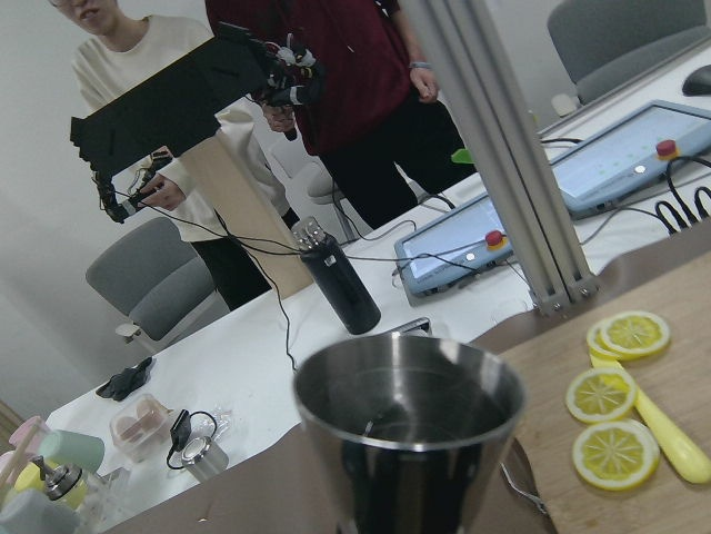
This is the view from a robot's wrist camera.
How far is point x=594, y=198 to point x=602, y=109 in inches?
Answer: 17.7in
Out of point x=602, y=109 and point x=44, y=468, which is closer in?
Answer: Point x=44, y=468
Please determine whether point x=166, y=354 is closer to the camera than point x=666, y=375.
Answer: No
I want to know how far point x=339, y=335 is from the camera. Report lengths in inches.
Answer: 38.3in
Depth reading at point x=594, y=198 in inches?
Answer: 34.3in
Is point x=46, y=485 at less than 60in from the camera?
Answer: Yes
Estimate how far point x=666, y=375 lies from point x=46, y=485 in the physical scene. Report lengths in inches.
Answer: 30.2in
